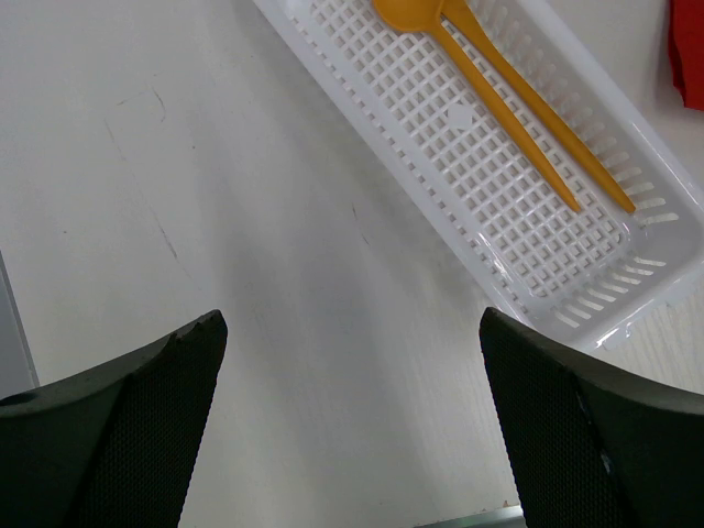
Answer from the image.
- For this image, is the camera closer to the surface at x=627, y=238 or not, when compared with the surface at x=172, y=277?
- Yes.
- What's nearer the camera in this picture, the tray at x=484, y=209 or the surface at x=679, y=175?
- The surface at x=679, y=175.
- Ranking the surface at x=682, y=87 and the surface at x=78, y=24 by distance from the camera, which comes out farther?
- The surface at x=78, y=24.
